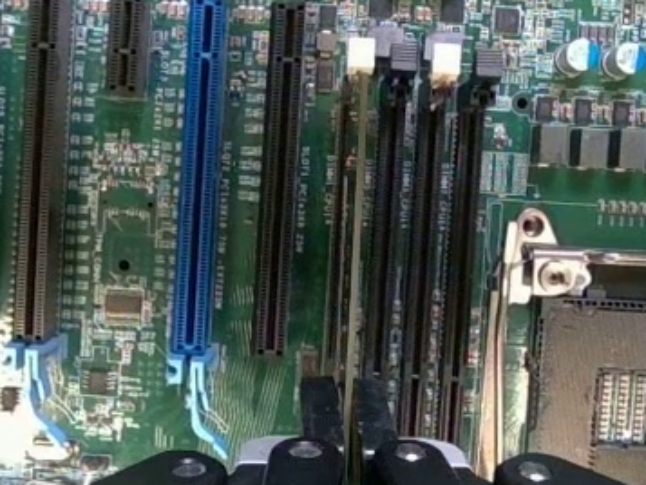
Prompt: distance from camera to the ram at (353, 210) (inches)? Round it.
Response: 7 inches

Prompt: What distance separates the surface at (134, 138) from the camera (inches)? Round it.
Response: 7 inches

Prompt: What's the distance between the surface at (57, 239) and the surface at (435, 111) (inches)? Round it.
Response: 4 inches

Prompt: Quick one: depth of the surface at (279, 465) (inches)? Round it.
Response: 4 inches

